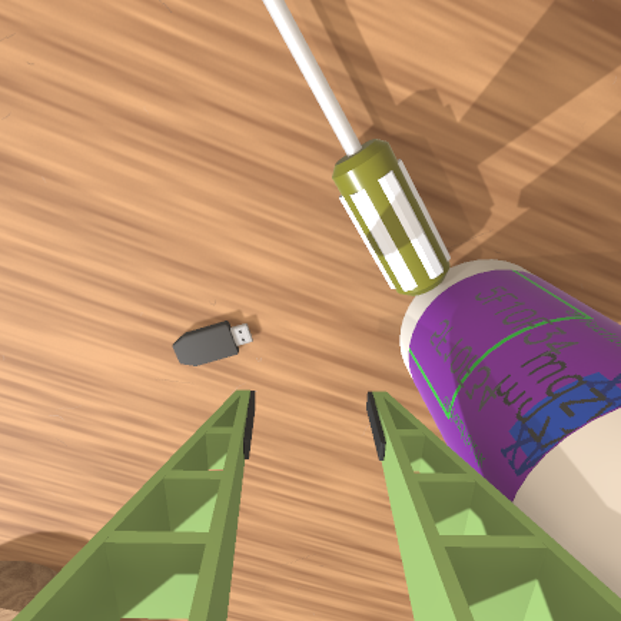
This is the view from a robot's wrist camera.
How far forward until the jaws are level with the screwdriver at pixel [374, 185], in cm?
Approximately 3.7 centimeters

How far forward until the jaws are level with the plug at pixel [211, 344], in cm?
Approximately 5.0 centimeters

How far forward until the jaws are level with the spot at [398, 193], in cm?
Approximately 3.7 centimeters

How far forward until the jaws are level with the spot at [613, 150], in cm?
Approximately 6.1 centimeters

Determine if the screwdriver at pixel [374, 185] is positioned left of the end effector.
No

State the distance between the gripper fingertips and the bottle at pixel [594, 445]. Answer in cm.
Approximately 7.5 centimeters

